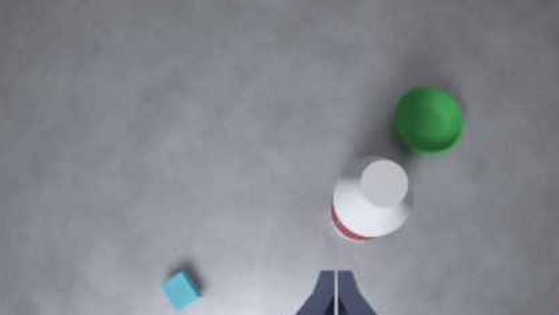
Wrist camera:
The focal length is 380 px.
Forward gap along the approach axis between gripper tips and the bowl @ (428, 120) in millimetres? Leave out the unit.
278
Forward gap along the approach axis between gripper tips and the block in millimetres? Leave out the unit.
181
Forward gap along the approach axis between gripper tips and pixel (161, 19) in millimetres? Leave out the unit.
324
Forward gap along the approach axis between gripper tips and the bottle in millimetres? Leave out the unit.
100
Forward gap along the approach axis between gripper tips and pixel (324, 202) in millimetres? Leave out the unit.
241
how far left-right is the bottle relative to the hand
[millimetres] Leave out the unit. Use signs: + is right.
25
